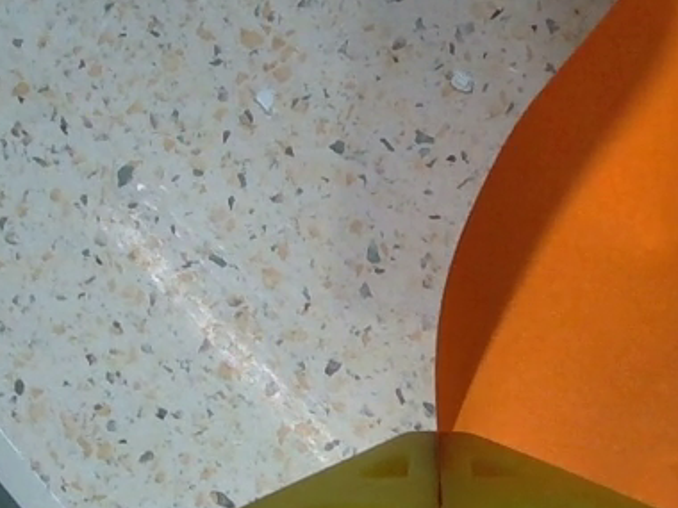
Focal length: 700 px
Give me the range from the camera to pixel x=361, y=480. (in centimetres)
7.8 cm.

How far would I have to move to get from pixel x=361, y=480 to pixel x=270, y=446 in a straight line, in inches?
3.0 in.

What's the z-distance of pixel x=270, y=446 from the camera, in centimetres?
15.2 cm.

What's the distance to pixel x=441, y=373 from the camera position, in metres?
0.135 m.

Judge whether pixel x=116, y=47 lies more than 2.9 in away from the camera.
Yes.

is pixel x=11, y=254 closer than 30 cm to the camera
Yes.

